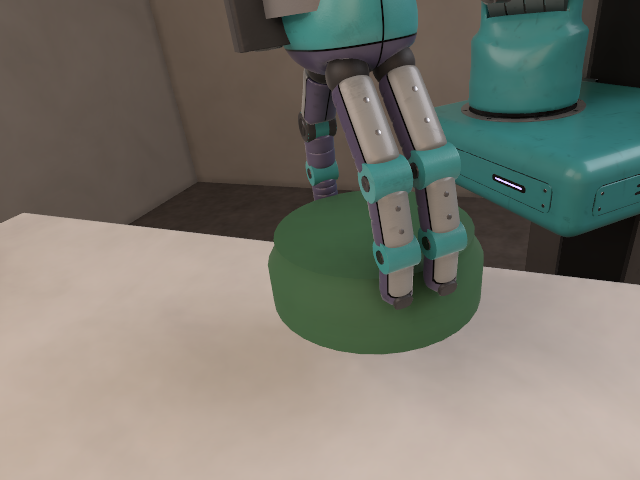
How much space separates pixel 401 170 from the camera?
0.497ft

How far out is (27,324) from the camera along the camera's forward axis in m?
0.34

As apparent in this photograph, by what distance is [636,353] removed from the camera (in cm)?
24.0

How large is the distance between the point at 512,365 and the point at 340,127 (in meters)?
2.12

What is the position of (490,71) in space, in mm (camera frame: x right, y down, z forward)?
(202, -200, 521)

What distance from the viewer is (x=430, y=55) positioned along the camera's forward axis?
6.308 feet

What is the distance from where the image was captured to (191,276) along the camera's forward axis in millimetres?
368

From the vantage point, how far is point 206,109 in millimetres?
2547

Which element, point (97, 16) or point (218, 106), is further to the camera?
point (218, 106)

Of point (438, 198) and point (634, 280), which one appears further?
point (634, 280)

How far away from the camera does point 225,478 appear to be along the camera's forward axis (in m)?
0.20

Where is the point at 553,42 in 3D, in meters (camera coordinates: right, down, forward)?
(0.256, -0.217, 0.482)

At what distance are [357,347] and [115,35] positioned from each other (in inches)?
98.08

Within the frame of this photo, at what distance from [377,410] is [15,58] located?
7.109 ft

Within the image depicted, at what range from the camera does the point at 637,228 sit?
0.65m

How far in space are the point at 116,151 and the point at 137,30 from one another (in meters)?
0.65

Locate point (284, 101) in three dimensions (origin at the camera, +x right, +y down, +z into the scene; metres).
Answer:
(-0.187, -0.731, 2.318)

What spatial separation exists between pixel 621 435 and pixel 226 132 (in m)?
2.57

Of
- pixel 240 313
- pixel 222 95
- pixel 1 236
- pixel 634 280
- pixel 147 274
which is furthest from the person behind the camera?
pixel 222 95

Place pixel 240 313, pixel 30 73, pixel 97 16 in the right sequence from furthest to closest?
1. pixel 97 16
2. pixel 30 73
3. pixel 240 313

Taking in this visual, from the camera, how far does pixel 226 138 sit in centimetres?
258.9

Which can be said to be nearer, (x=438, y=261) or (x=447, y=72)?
(x=438, y=261)

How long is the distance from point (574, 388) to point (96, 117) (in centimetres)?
236.8
